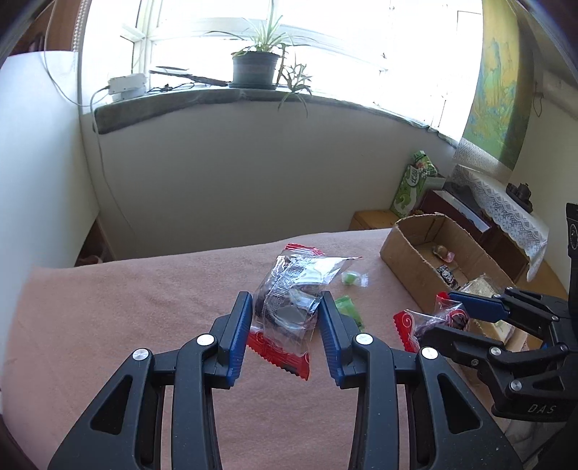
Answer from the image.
Which of the spot at pixel (371, 152) and the spot at pixel (159, 387) is at the greater distance from the camera? -> spot at pixel (371, 152)
Hey, which is nearer the camera, the spot at pixel (162, 280) or the spot at pixel (345, 190)? -> spot at pixel (162, 280)
Checking: how far is the spot at pixel (329, 219) from my camera right now? Use centimeters. Just the number. -> 88.9
Tell me which of the spot at pixel (341, 56) and the spot at pixel (414, 308) sits nearer to the lens. -> spot at pixel (414, 308)
Could you work out the distance between the spot at pixel (329, 219) and the spot at pixel (159, 387)? Use centimeters. Just the number. -> 87.0
